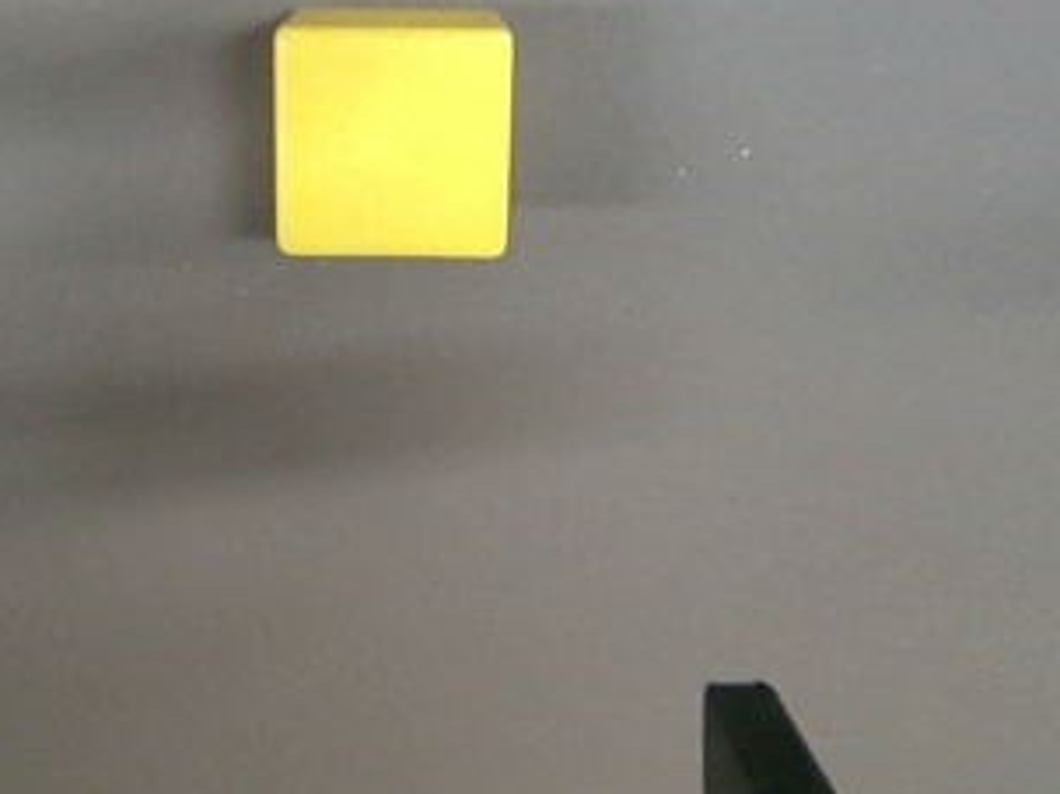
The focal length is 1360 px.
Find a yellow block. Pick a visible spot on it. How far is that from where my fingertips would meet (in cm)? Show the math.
Where the fingertips would meet: at (307, 715), depth ≈ 16.4 cm
Yellow block: at (393, 96), depth ≈ 30.2 cm
Ahead = object depth - fingertip depth = 30.2 - 16.4 = 13.8 cm
Right of the fingertips ≈ 1.0 cm
Down from the fingertips ≈ -8.8 cm
Total distance = √(ahead² + right² + down²) = √(13.8² + 1.0² + (-8.8)²) = 16.4 cm
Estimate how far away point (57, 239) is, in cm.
34.9
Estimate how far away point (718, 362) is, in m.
0.355
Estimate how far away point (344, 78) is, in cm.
30.1
